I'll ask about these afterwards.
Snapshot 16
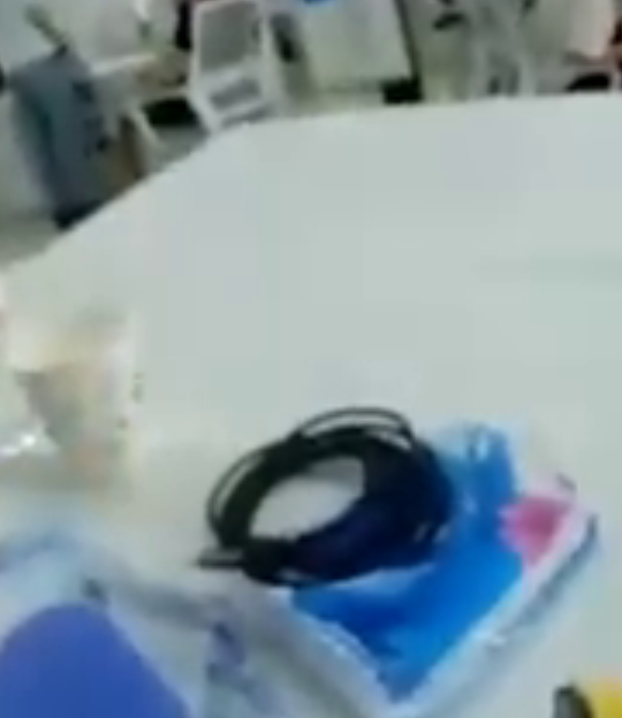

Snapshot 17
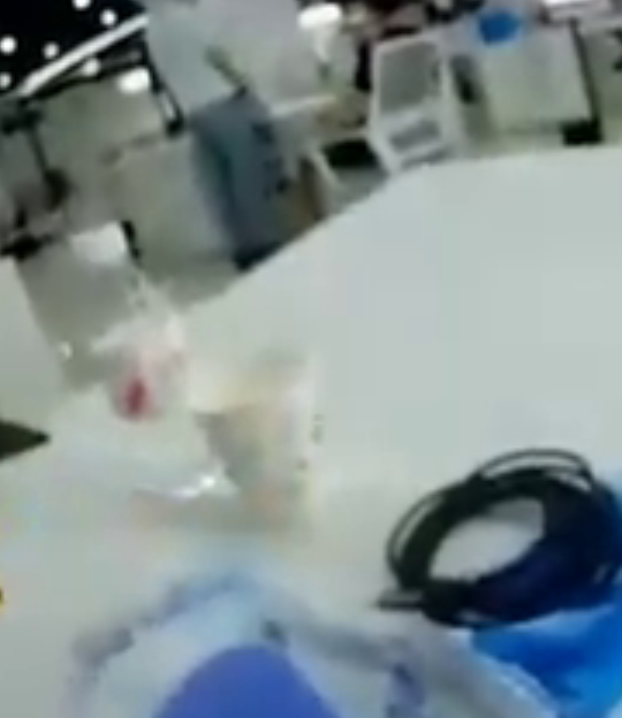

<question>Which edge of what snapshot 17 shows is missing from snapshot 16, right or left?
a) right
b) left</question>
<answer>b</answer>
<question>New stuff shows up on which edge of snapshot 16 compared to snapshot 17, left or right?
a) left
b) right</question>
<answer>b</answer>
